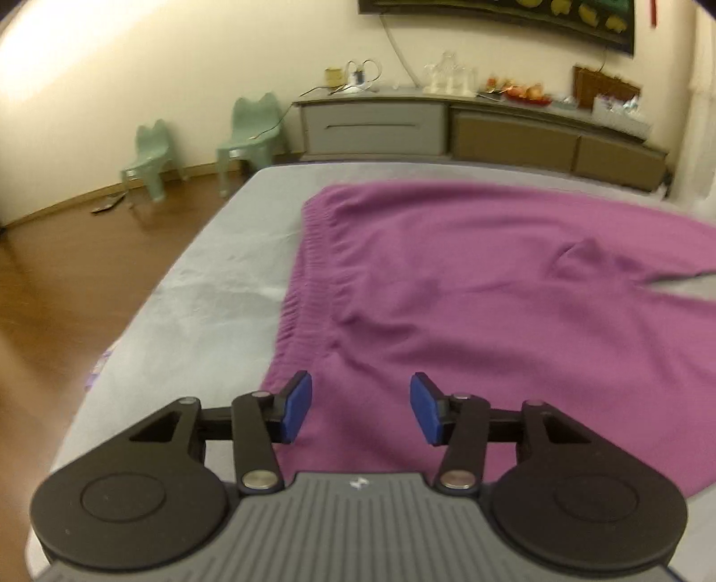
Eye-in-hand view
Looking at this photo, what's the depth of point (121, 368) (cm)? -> The depth is 26.4 cm.
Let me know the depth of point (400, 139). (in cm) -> Roughly 128.5 cm from the viewpoint.
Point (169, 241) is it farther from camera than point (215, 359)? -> yep
